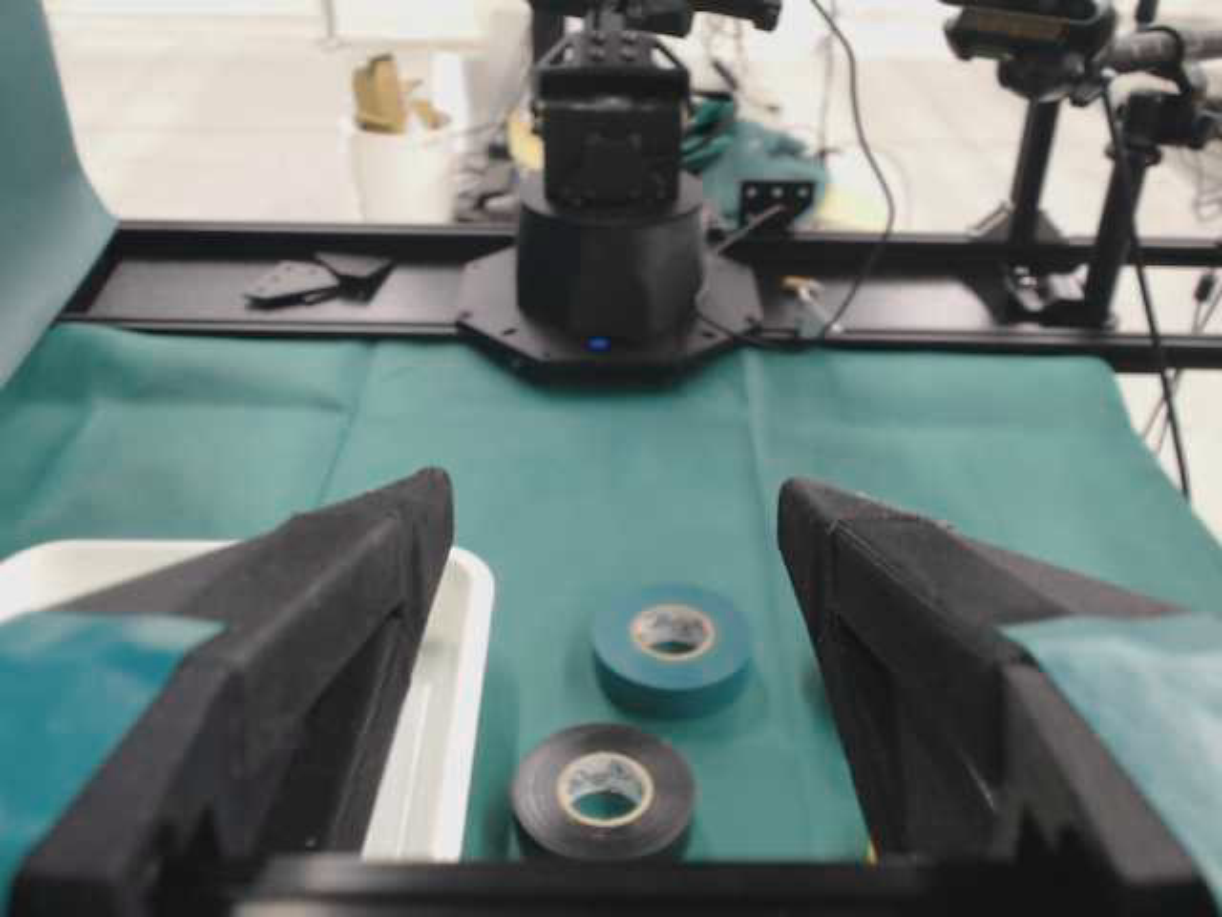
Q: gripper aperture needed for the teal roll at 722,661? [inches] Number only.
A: 2.8
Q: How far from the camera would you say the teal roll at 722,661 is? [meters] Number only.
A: 0.538
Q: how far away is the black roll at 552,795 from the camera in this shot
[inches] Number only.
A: 18.6
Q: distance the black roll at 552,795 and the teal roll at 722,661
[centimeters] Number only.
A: 10.6
